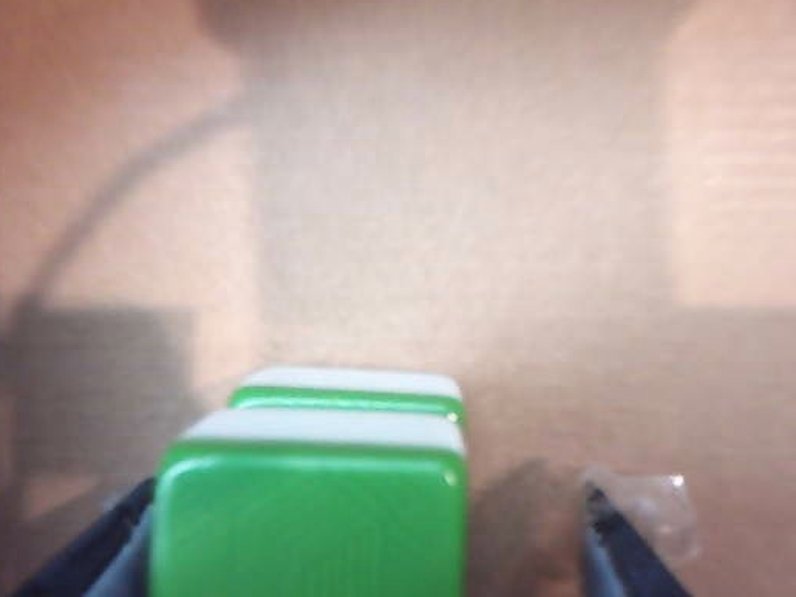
(1) Euclidean distance, fingertips → the green-backed mahjong tile at (309, 512) in inches? Leave out the unit.
Solution: 1.1
